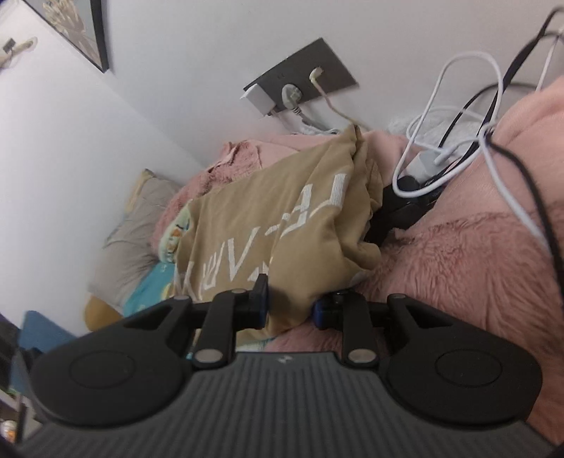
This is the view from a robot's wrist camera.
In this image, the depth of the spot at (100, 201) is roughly 111.2 cm.
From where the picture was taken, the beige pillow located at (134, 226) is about 105.9 cm away.
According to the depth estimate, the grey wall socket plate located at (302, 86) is 39.3 cm from the camera.
